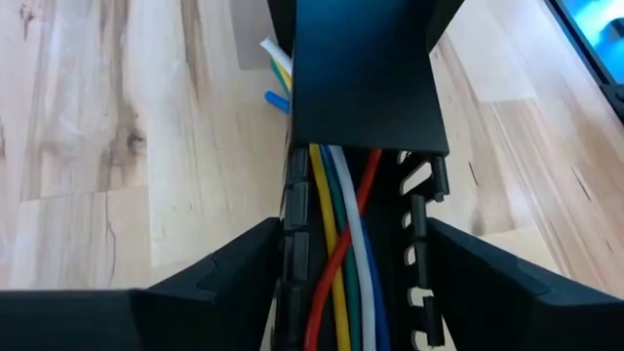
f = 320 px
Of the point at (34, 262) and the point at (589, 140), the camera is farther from the point at (589, 140).
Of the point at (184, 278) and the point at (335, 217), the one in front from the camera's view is the point at (184, 278).
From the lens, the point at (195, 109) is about 144mm away.
